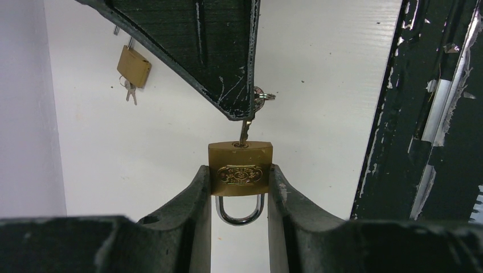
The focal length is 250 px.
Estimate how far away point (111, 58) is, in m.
0.486
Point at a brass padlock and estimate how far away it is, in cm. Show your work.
Location: (240, 162)
Endpoints: (209, 168), (269, 168)
Size in the image = 269 - 209 = 60 px
True size ~ 3.4 cm
Depth = focal length * true size / size in the image = 250 * 3.4 / 60 = 14.2 cm
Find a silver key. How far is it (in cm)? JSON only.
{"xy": [130, 86], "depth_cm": 47.5}
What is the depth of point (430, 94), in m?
0.272
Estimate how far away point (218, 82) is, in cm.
11.7
